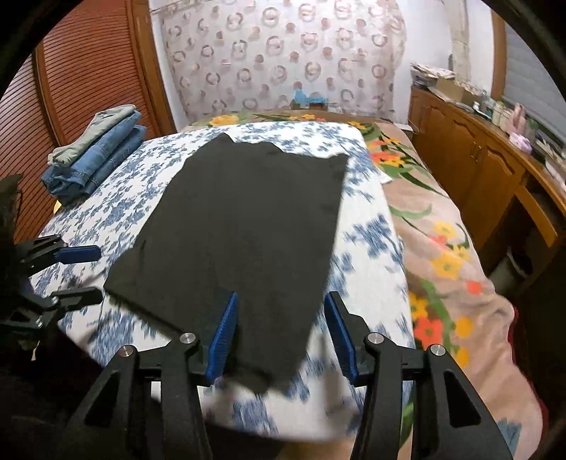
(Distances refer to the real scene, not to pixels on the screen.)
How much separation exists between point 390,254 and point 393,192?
1.850ft

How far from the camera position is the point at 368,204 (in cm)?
20.9

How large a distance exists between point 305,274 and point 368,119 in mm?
1476

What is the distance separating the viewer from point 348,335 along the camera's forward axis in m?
0.080

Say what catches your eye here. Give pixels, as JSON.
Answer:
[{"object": "wooden dresser", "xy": [471, 159]}]

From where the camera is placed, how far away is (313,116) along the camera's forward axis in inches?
48.42

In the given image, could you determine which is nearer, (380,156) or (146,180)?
(146,180)

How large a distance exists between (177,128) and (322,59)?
166.1cm

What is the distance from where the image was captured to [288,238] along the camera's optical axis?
0.186m

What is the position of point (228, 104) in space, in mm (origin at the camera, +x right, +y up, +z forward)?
(-475, 1422, 1870)

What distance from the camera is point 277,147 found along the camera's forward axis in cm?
29.2

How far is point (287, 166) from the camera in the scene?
0.826 feet

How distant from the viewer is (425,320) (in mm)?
389

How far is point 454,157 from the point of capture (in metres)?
1.072

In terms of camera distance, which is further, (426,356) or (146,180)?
(146,180)

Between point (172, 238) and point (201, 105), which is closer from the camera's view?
point (172, 238)

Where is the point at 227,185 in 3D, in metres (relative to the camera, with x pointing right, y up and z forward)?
(-0.054, 0.068, 0.234)

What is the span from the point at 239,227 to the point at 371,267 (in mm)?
116
